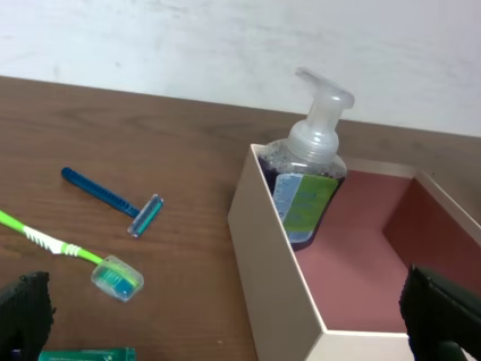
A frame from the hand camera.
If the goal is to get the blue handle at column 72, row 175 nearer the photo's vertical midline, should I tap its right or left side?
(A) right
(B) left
(B)

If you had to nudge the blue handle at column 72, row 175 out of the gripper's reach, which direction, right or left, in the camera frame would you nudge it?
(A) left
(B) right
(A)

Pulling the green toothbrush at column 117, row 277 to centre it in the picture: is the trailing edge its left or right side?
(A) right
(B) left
(B)

